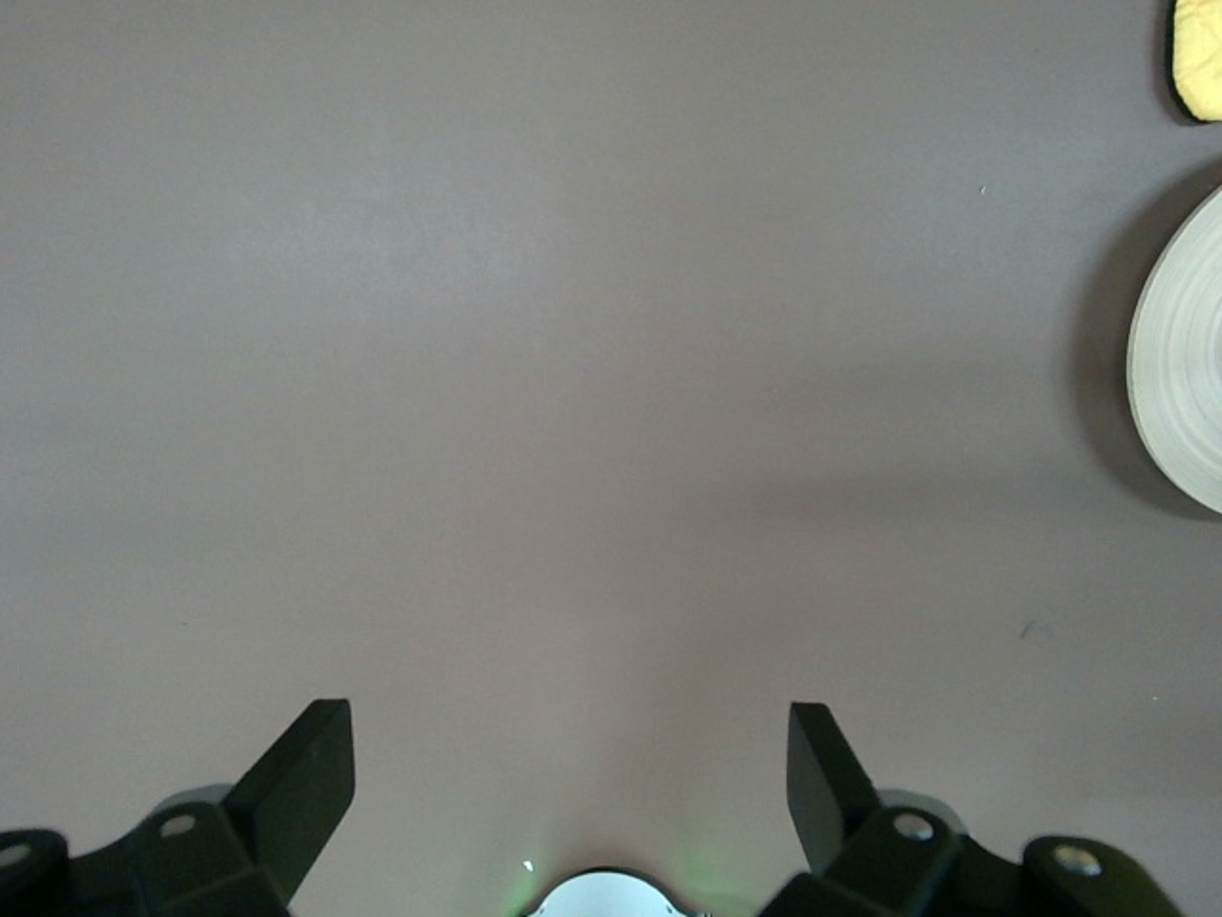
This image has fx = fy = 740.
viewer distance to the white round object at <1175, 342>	58 centimetres.
